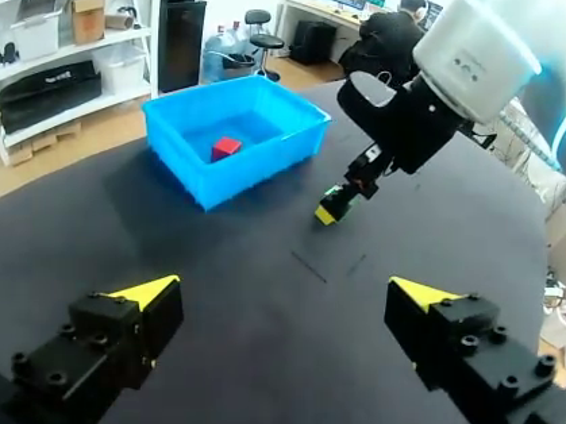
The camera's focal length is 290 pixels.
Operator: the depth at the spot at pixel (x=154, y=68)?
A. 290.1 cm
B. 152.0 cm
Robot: B
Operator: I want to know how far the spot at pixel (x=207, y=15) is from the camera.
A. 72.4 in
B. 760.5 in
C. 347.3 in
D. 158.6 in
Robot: A
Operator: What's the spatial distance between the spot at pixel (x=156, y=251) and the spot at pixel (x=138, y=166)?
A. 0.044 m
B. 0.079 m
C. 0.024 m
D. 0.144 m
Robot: D
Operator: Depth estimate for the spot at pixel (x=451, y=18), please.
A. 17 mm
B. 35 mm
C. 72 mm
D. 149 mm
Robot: D
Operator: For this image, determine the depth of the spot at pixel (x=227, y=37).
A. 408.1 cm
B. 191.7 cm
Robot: B
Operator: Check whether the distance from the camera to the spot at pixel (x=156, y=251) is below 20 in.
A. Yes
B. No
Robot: A
